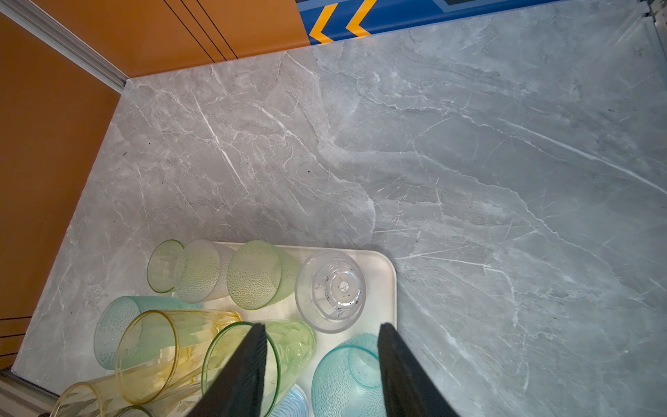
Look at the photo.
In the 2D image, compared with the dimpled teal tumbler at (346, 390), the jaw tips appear higher.
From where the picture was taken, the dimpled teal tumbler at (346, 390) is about 21.4 cm away.
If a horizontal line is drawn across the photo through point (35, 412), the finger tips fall above it.
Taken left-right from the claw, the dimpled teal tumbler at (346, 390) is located 2.0 cm right.
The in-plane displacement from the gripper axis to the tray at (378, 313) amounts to 7.6 cm right and 18.6 cm down.
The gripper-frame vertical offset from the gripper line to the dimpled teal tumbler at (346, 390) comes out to 15.2 cm down.
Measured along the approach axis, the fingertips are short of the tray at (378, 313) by 16.0 cm.
